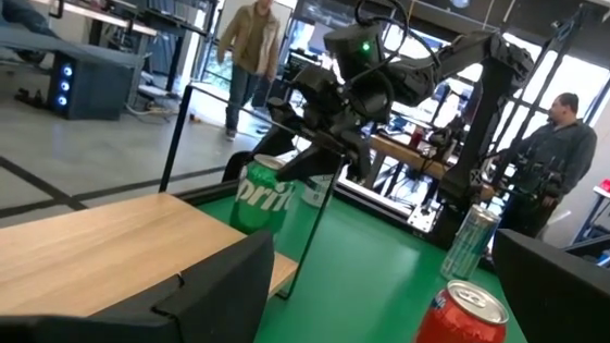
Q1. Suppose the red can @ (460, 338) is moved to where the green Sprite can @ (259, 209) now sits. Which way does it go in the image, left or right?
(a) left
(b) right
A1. a

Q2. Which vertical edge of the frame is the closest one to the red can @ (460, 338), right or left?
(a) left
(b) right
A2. b

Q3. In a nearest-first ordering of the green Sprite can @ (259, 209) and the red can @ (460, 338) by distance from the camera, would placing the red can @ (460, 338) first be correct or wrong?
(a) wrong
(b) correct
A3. b

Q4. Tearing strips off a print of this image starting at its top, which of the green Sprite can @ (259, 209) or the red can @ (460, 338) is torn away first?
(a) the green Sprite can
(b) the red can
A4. a

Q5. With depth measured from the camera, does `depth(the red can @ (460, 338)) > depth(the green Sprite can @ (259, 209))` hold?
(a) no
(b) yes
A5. a

